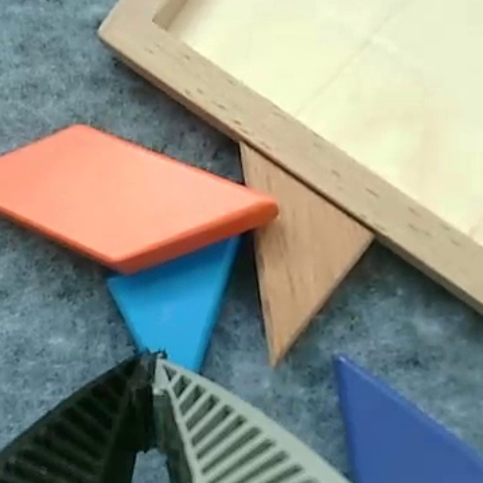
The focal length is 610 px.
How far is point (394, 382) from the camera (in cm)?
12.5
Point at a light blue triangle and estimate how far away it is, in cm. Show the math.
Location: (175, 302)
Edges: (119, 274), (219, 305)
Size in pixels = sqrt((219 - 119)^2 + (305 - 274)^2) = 105 px
Physical size ≈ 2.2 cm
Depth = focal length * physical size / size in pixels = 610 * 2.2 / 105 = 12.8 cm
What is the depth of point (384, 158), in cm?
12.5
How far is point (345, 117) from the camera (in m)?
0.127
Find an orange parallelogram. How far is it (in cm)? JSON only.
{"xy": [109, 194], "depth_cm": 12.2}
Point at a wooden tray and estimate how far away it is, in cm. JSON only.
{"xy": [295, 139], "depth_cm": 12.2}
